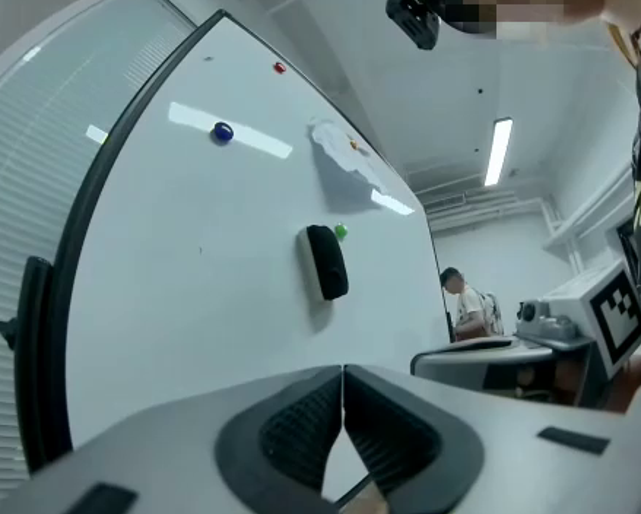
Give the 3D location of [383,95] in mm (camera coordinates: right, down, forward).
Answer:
(874, -2372, 2722)

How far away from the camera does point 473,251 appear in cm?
410.6

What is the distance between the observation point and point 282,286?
0.281 m

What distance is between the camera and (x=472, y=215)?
416.3 cm

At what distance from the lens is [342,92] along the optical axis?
2744 mm

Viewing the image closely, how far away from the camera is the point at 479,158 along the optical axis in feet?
11.463

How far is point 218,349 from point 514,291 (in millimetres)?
5131

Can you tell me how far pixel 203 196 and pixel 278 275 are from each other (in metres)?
0.129

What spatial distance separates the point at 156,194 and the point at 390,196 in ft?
2.316

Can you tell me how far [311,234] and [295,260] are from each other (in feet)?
0.143

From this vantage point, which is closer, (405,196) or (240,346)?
(240,346)

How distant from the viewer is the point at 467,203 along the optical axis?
426.8cm

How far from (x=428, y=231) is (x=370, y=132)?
299.5 centimetres

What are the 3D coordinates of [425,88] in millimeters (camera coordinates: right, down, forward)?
(1454, -2438, 2492)

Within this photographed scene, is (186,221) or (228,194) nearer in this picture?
(186,221)

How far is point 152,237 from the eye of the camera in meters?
0.181

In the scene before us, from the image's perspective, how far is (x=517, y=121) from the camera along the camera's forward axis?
252.2 cm

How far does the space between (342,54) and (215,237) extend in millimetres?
3274

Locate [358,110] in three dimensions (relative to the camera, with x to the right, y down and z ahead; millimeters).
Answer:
(547, -2264, 2993)

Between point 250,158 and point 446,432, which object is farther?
point 250,158

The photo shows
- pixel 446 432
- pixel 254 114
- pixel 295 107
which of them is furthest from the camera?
pixel 295 107

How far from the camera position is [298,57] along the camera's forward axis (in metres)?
2.279

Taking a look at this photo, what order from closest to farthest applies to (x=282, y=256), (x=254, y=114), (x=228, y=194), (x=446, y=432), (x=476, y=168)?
(x=446, y=432), (x=228, y=194), (x=282, y=256), (x=254, y=114), (x=476, y=168)
